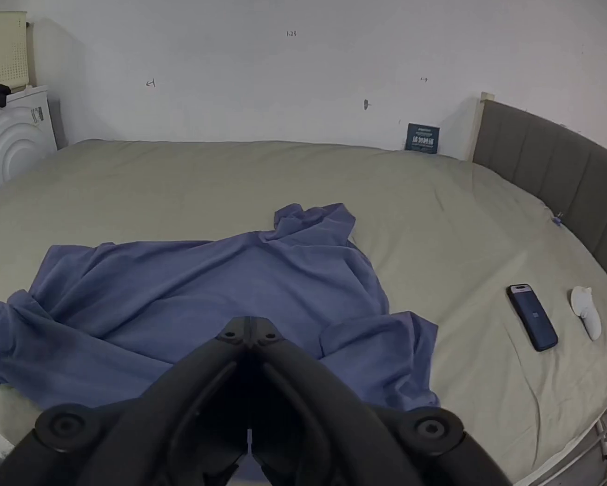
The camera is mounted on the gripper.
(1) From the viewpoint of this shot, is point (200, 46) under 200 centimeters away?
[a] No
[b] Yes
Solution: b
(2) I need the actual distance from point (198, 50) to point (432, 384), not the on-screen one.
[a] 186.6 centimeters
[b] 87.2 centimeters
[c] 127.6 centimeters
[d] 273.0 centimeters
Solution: c
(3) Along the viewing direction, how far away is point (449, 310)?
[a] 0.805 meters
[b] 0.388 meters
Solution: b
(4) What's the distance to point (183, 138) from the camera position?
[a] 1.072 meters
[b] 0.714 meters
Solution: a
